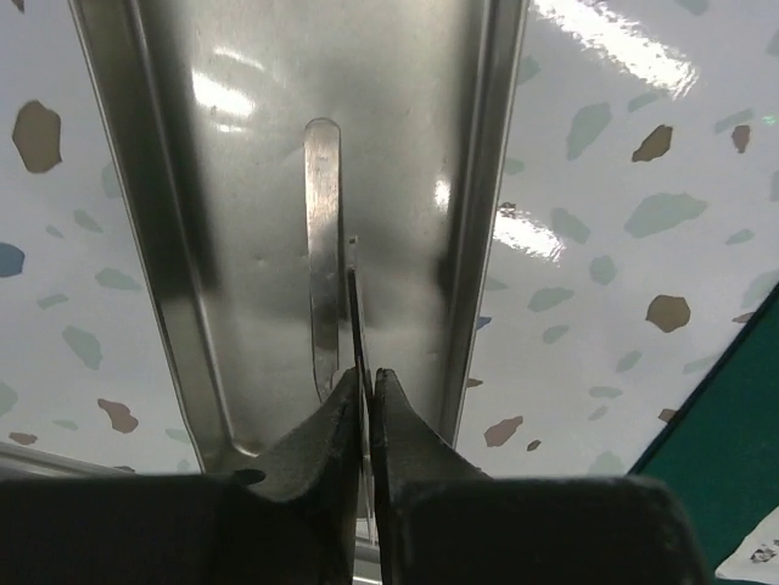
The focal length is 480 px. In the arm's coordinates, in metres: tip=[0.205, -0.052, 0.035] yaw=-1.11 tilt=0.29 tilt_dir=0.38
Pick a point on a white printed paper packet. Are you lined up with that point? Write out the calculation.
White printed paper packet: at (752, 561)
Spot straight below the gripper: (371, 331)
Error right in the picture ~ 0.208 m
Error up in the picture ~ -0.158 m
Picture right, in the arm's axes = (cos(yaw), sin(yaw)) = (cos(-1.11), sin(-1.11)) = (0.445, -0.896)
Picture up, in the arm's axes = (-sin(yaw), cos(yaw)) = (0.896, 0.445)
Move = error right * picture right + error up * picture up = 0.208 * (0.445, -0.896) + (-0.158) * (0.896, 0.445) = (-0.049, -0.257) m
New position = tip + move = (0.205, -0.052) + (-0.049, -0.257) = (0.156, -0.309) m
Length of the move = sqrt((-0.049)**2 + (-0.257)**2) = 0.262 m
Lined up (within 0.02 m)? 0.262 >= 0.02, so no
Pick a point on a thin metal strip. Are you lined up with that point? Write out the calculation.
Thin metal strip: at (323, 133)
Spot straight below the gripper: (371, 331)
Error right in the picture ~ -0.013 m
Error up in the picture ~ 0.068 m
Picture right, in the arm's axes = (cos(yaw), sin(yaw)) = (cos(-1.11), sin(-1.11)) = (0.445, -0.896)
Picture up, in the arm's axes = (-sin(yaw), cos(yaw)) = (0.896, 0.445)
Move = error right * picture right + error up * picture up = -0.013 * (0.445, -0.896) + 0.068 * (0.896, 0.445) = (0.055, 0.042) m
New position = tip + move = (0.205, -0.052) + (0.055, 0.042) = (0.260, -0.010) m
Length of the move = sqrt(0.055**2 + 0.042**2) = 0.069 m
Lined up (within 0.02 m)? 0.069 >= 0.02, so no
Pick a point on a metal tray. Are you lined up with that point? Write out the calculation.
Metal tray: at (212, 88)
Spot straight below the gripper: (371, 331)
Error right in the picture ~ -0.041 m
Error up in the picture ~ 0.079 m
Picture right, in the arm's axes = (cos(yaw), sin(yaw)) = (cos(-1.11), sin(-1.11)) = (0.445, -0.896)
Picture up, in the arm's axes = (-sin(yaw), cos(yaw)) = (0.896, 0.445)
Move = error right * picture right + error up * picture up = -0.041 * (0.445, -0.896) + 0.079 * (0.896, 0.445) = (0.053, 0.072) m
New position = tip + move = (0.205, -0.052) + (0.053, 0.072) = (0.258, 0.020) m
Length of the move = sqrt(0.053**2 + 0.072**2) = 0.089 m
Lined up (within 0.02 m)? 0.089 >= 0.02, so no
